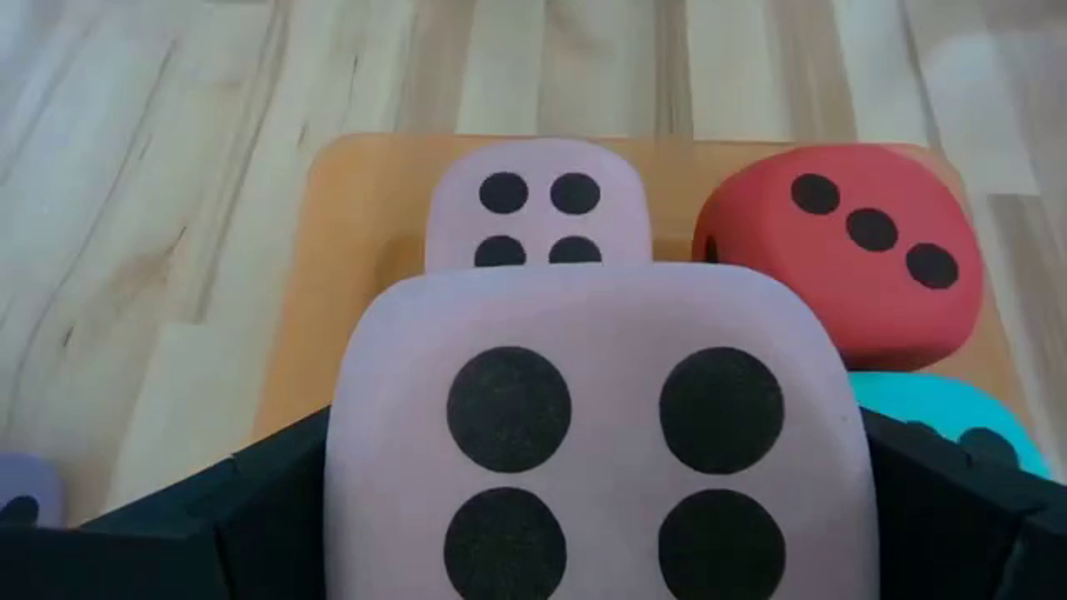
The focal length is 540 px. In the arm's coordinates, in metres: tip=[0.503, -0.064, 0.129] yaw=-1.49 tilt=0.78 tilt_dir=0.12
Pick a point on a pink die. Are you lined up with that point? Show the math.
Pink die: at (601, 450)
Going straight down, the gripper lands at: (587, 399)
Error right in the image ≈ 0.000 m
Error up in the image ≈ -0.015 m
Image right, in the arm's axes = (cos(yaw), sin(yaw)) = (cos(-1.49), sin(-1.49)) = (0.081, -0.997)
Image up, in the arm's axes = (-sin(yaw), cos(yaw)) = (0.997, 0.081)
Move = error right × image right + error up × image up = 0.000 × (0.081, -0.997) + (-0.015) × (0.997, 0.081) = (-0.015, -0.001) m
Target = tip + move = (0.503, -0.064) + (-0.015, -0.001) = (0.488, -0.065) m
Distance to move = √((-0.015)² + (-0.001)²) = 0.015 m
Lined up (within 0.02 m)? 0.015 < 0.02, so yes
